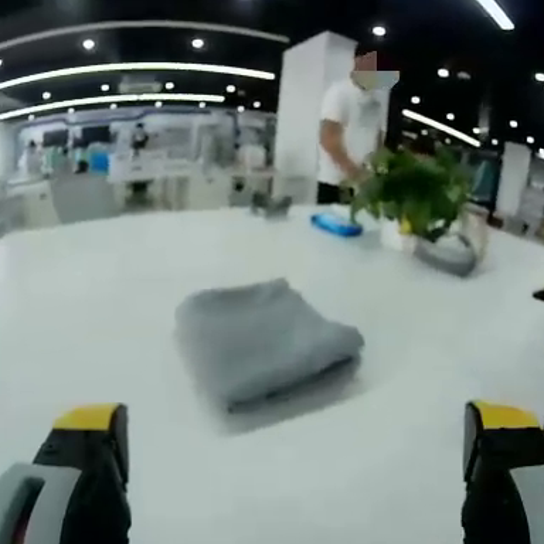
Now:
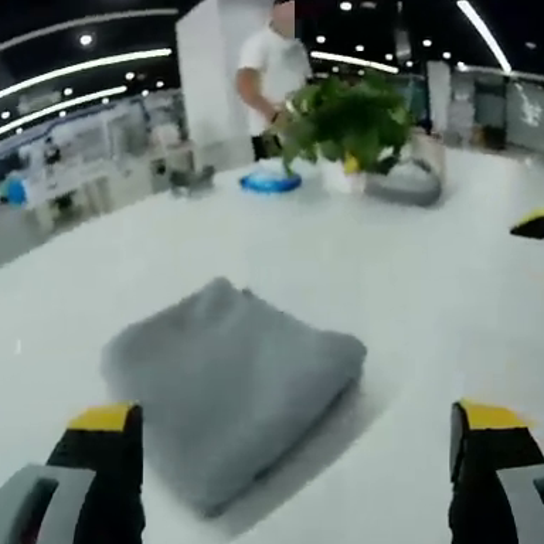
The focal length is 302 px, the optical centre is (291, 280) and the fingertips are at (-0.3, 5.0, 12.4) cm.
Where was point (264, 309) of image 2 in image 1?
[303, 304]
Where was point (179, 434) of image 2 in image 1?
[224, 356]
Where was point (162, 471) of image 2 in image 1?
[204, 374]
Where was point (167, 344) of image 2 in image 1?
[233, 307]
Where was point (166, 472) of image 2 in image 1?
[207, 375]
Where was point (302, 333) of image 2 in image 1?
[325, 323]
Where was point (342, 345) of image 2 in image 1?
[347, 333]
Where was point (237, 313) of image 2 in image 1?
[285, 302]
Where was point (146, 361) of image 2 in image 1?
[215, 314]
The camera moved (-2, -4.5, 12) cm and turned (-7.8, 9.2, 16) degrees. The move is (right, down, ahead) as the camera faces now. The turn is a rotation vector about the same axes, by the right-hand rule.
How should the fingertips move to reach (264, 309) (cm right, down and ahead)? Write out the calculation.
In image 1: (303, 304)
Lens distortion: small
With the camera's turn undone = (303, 304) rotated by (7.8, -9.2, -16) degrees = (255, 266)
Shift in y = 266 - 309 = -43 px
Pixels from centre = 266 - 280 = -14 px
Depth = (focal length × move down - pixels from centre × move ahead) / shift = (302 × (-4.5) - (-14) × 12) / (-43) = (-1359 - (-168)) / (-43) = -1191 / (-43) = 27.7 cm
Right of the camera = (x - centre x) × depth / focal length = (264 - 291) × 27.7 / 302 = -2.5 cm
Down from the camera = (y - centre y) × depth / focal length = (309 - 280) × 27.7 / 302 = 2.7 cm
From the fingertips = (right, down, depth) - fingertips = (-2.5, 2.7, 27.7) - (-0.3, 5.0, 12.4) = (-2.2, -2.3, 15.3) cm
Would the fingertips close on that exact spot? no
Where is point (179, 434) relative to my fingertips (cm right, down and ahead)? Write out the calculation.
In image 1: (224, 356)
Lens distortion: too large to triangulate
Depth ≈ 18.4 cm
Right of the camera ≈ -8.0 cm
Down from the camera ≈ 10.9 cm
From the fingertips = (right, down, depth) - fingertips = (-8.0, 10.9, 18.4) - (-0.3, 5.0, 12.4) = (-7.7, 5.9, 6.0) cm
Would the fingertips close on that exact spot? no
